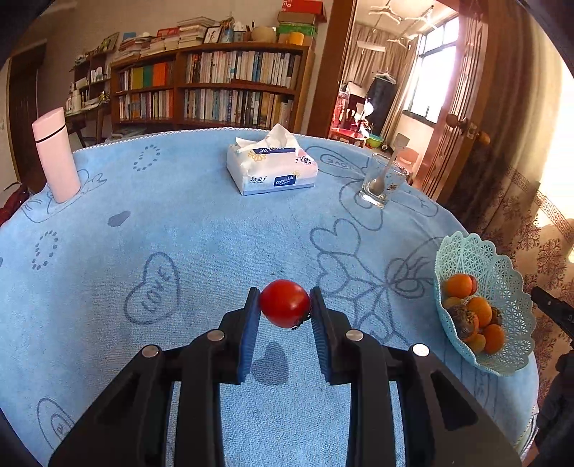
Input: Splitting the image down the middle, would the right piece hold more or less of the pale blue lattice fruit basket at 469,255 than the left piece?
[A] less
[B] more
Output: [B] more
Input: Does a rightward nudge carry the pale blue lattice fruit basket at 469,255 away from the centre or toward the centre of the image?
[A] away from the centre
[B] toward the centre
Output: [A] away from the centre
